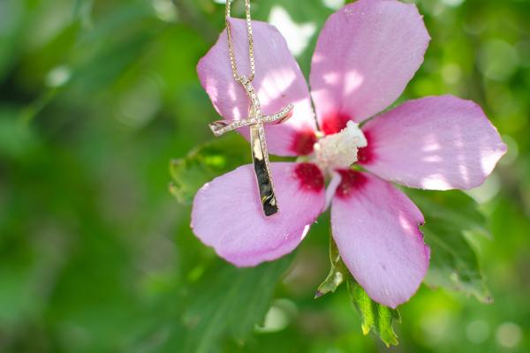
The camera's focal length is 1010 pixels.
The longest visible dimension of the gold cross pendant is 1.6 inches.
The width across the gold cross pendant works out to 0.8 inches.
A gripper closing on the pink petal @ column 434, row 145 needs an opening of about 1.0 inches.
